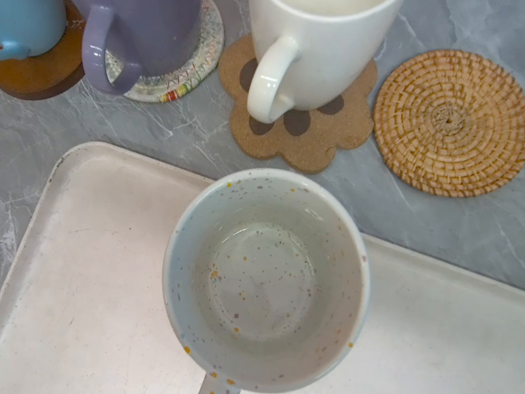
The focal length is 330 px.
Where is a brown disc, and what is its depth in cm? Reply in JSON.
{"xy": [454, 123], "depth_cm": 23.9}
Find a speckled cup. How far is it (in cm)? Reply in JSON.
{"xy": [266, 268], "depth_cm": 22.9}
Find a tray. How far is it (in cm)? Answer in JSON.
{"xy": [473, 371], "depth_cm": 21.2}
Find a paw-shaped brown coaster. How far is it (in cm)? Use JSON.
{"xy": [305, 136], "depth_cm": 24.7}
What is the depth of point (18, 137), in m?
0.280
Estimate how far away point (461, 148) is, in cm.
23.6
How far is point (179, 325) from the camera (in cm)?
14.6
